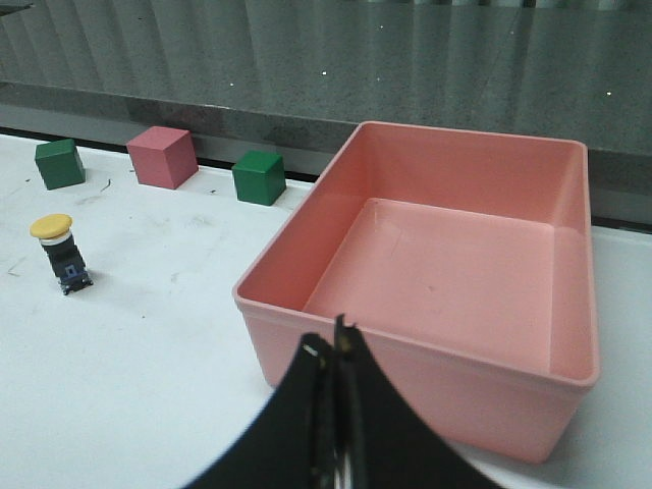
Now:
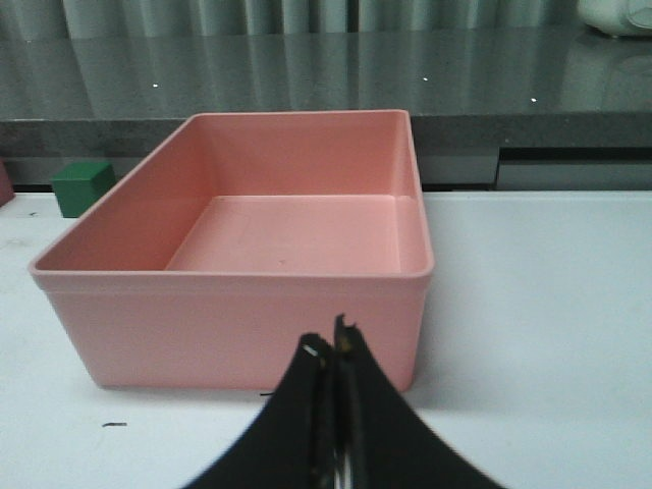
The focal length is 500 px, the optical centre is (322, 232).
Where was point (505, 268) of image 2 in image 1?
out of view
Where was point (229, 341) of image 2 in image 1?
hidden
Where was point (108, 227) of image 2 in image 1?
[289, 248]
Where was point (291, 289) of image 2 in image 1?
[455, 363]
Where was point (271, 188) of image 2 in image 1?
[424, 198]
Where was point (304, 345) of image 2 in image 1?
on the gripper
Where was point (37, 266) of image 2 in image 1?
[239, 292]
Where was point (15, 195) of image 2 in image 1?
[198, 168]
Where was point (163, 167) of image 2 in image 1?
[333, 182]
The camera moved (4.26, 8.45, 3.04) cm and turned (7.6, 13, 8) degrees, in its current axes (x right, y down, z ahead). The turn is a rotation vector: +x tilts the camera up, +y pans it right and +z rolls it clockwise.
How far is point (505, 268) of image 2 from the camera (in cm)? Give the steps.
In image 1: out of view, so can't triangulate
Depth by eye ≈ 45.2 cm
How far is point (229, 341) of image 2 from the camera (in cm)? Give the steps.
In image 1: hidden, so can't triangulate
Depth by eye ≈ 31.4 cm
